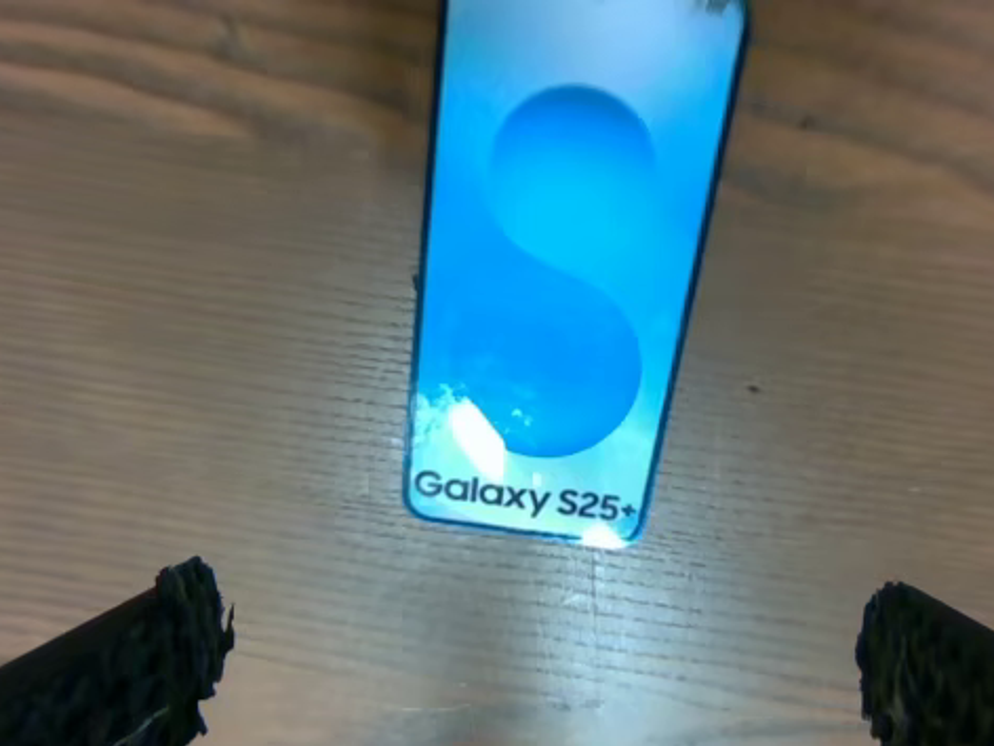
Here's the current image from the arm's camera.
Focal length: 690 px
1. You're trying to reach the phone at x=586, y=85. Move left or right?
Right
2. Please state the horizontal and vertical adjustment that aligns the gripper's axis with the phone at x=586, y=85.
Right by 1.1 cm, up by 6.3 cm
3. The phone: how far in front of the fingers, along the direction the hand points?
11.2 cm
